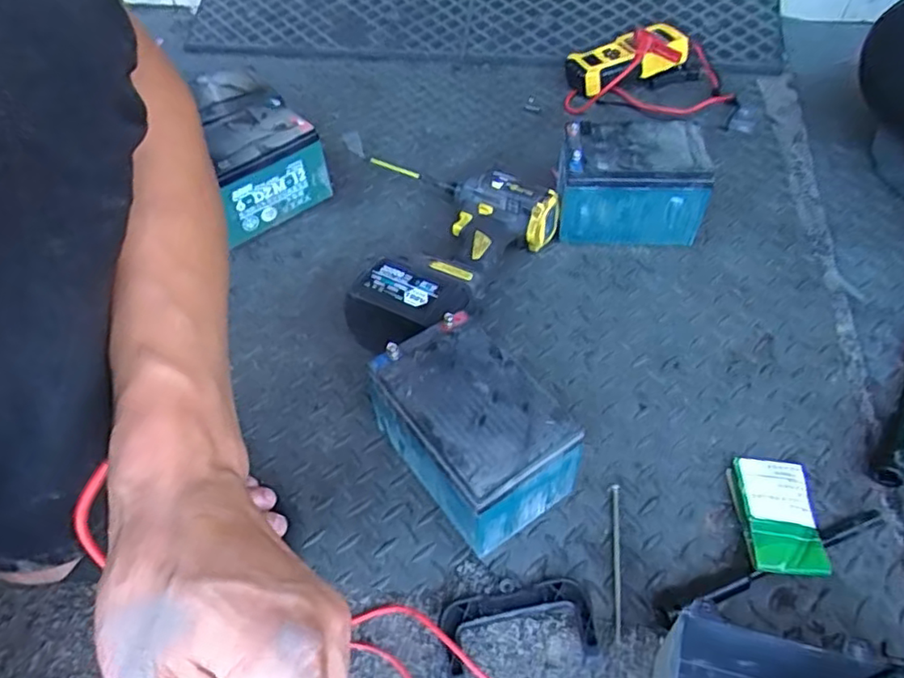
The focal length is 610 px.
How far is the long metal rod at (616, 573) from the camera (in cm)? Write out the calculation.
Opposite edges: (614, 483), (618, 642)
Actual size ≈ 12.6 cm
Apparent size = √((618 - 614)² + (642 - 483)²) = 159 px
Depth = focal length · actual size / apparent size = 610 · 12.6 / 159 = 48.3 cm
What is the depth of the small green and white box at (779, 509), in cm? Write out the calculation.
Opposite edges: (759, 459), (793, 575)
Actual size ≈ 9.5 cm
Apparent size = √((793 - 759)² + (575 - 459)²) = 121 px
Depth = focal length · actual size / apparent size = 610 · 9.5 / 121 = 47.9 cm
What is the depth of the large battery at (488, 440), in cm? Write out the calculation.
Opposite edges: (389, 344), (529, 525)
Actual size ≈ 19.0 cm
Apparent size = √((529 - 389)² + (525 - 344)²) = 229 px
Depth = focal length · actual size / apparent size = 610 · 19.0 / 229 = 50.6 cm
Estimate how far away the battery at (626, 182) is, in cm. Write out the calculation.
Opposite edges: (556, 182), (714, 182)
Actual size ≈ 17.5 cm
Apparent size = 714 - 556 = 158 px
Depth = focal length · actual size / apparent size = 610 · 17.5 / 158 = 67.6 cm
